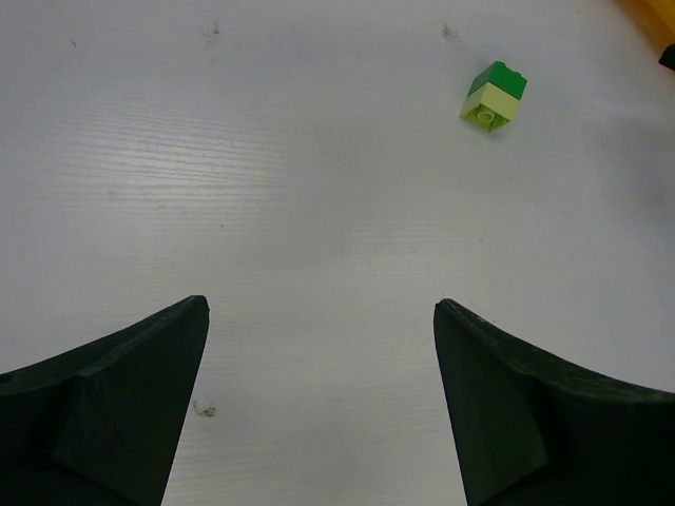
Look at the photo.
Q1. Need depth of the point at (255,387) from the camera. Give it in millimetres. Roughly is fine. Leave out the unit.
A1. 291

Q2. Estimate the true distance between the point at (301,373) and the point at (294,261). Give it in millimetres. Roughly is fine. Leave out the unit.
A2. 81

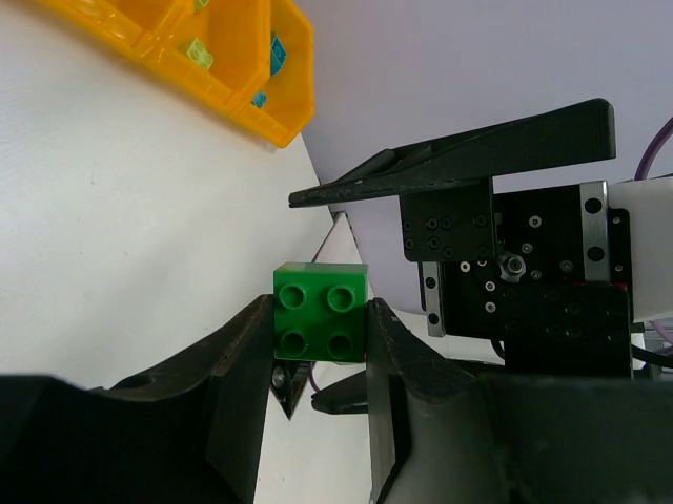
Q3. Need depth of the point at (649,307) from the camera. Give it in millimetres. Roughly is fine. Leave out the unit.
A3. 167

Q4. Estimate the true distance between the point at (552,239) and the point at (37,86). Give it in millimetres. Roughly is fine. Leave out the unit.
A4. 377

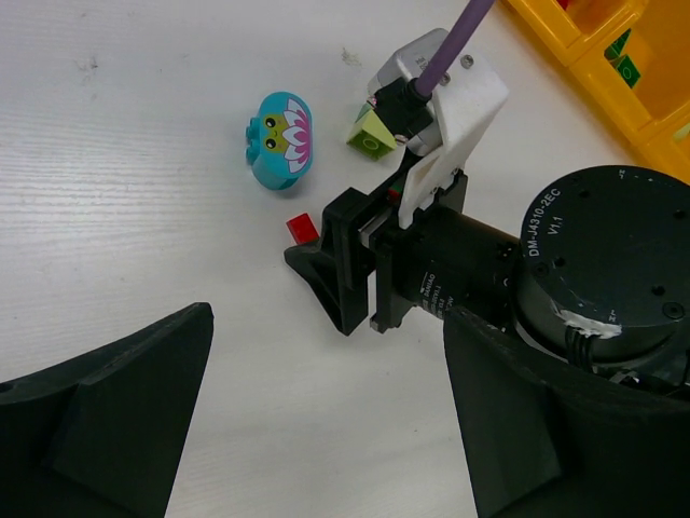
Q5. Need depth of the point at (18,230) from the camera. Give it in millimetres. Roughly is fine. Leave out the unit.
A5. 253

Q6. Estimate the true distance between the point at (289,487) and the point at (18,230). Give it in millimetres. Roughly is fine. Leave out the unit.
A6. 245

